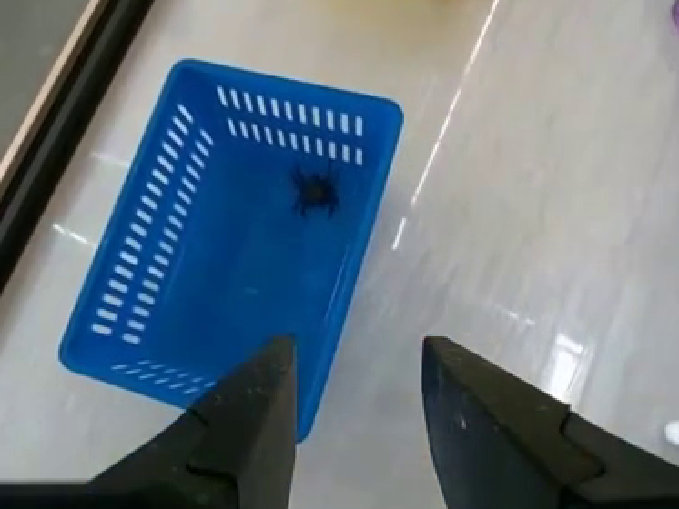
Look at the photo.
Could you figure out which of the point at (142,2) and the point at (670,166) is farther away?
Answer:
the point at (142,2)
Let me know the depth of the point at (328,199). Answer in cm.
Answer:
Maybe 30.9 cm.
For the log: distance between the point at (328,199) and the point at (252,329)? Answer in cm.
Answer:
It comes to 7.8 cm.
